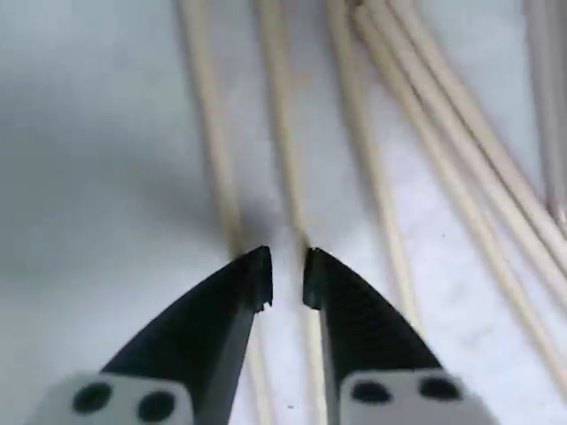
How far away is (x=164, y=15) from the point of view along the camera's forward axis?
0.380 ft

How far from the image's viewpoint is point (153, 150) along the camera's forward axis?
12.5 cm

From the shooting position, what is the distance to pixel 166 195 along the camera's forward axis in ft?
0.421

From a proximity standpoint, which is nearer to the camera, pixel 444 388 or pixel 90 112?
pixel 444 388

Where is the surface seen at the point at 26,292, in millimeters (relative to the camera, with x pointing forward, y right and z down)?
(132, -88, 26)

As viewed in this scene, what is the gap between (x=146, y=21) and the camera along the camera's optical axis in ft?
0.380

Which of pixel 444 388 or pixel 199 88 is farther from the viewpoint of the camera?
pixel 199 88

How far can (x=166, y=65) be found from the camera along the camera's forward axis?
119 mm

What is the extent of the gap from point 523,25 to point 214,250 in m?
0.121

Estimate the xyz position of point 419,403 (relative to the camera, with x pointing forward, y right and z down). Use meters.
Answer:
(0.073, 0.023, 0.035)

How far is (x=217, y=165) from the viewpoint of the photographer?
0.418 ft

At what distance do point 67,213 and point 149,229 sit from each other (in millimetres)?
25

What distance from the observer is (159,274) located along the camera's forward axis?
13.4cm

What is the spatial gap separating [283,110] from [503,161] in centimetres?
7.4

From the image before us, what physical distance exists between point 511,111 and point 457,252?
5.0 cm

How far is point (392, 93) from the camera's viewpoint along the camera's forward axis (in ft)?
0.413

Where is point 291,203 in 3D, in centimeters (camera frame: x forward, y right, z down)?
(13.2, -0.1, -0.3)

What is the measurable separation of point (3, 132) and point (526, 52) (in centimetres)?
16.3

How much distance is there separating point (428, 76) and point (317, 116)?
3.6 centimetres

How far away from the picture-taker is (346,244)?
0.137 meters
